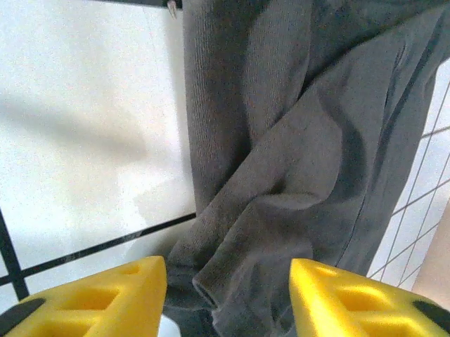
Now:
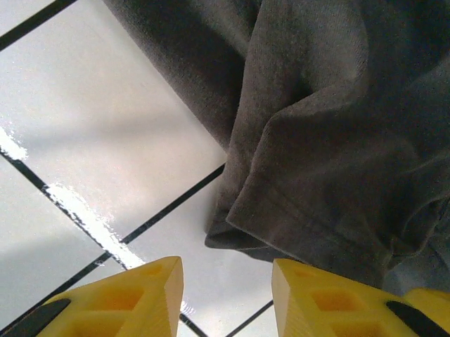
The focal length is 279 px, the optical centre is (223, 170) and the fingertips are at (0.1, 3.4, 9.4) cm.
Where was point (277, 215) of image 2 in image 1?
[231, 285]
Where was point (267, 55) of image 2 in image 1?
[274, 149]
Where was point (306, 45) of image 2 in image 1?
[300, 156]
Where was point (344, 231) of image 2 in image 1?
[255, 307]
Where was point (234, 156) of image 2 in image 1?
[211, 217]
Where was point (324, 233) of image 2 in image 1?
[242, 307]
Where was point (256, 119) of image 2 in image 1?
[245, 194]
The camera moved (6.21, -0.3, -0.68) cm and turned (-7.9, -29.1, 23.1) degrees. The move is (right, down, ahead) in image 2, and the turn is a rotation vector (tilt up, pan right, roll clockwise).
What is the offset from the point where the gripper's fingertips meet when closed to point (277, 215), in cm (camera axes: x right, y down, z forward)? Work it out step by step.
In image 1: (231, 285)
Lens distortion: small
Corrected for the turn = (231, 285) rotated by (7.9, 29.1, -23.1) degrees = (428, 215)
Parallax in x = 428 − 277 = 151 px
Pixels from centre = 428 − 223 = 205 px
Depth = (focal length × move right − pixels from centre × move ahead) / parallax = (279 × 6.21 − 205 × (-0.68)) / 151 = (1732.59 − (-139.4)) / 151 = 1871.99 / 151 = 12.4 cm
Right of the camera = (x − centre x) × depth / focal length = (277 − 223) × 12.4 / 279 = 2.4 cm
Down from the camera = (y − centre y) × depth / focal length = (215 − 170) × 12.4 / 279 = 2.0 cm
From the fingertips = (right, down, depth) − fingertips = (2.4, 2.0, 12.4) − (0.1, 3.4, 9.4) = (2.3, -1.4, 3.0) cm
If I closed now, would that point be between the fingertips? no
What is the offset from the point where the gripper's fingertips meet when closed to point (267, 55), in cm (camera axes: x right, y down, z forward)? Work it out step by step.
In image 1: (274, 149)
Lens distortion: small
Corrected for the turn = (274, 149) rotated by (7.9, 29.1, -23.1) degrees = (425, 41)
Parallax in x = 425 − 267 = 158 px
Pixels from centre = 425 − 223 = 202 px
Depth = (focal length × move right − pixels from centre × move ahead) / parallax = (279 × 6.21 − 202 × (-0.68)) / 158 = (1732.59 − (-137.36)) / 158 = 1869.95 / 158 = 11.8 cm
Right of the camera = (x − centre x) × depth / focal length = (267 − 223) × 11.8 / 279 = 1.9 cm
Down from the camera = (y − centre y) × depth / focal length = (55 − 170) × 11.8 / 279 = -4.9 cm
From the fingertips = (right, down, depth) − fingertips = (1.9, -4.9, 11.8) − (0.1, 3.4, 9.4) = (1.8, -8.3, 2.4) cm
If I closed now, would that point be between the fingertips? no
